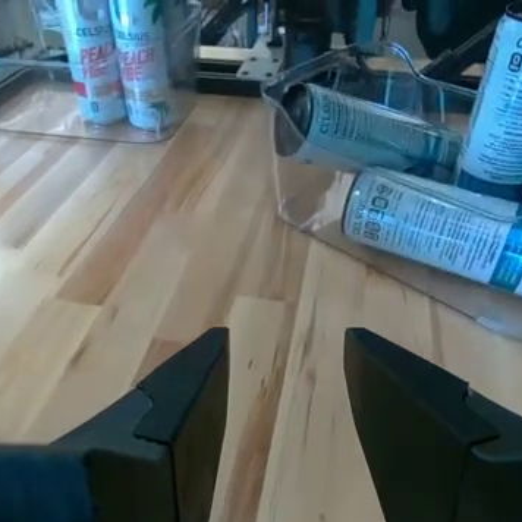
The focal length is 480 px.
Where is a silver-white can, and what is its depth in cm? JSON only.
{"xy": [138, 31], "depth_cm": 45.1}
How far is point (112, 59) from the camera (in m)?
0.485
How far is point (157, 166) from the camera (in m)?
0.472
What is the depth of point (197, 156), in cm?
48.7
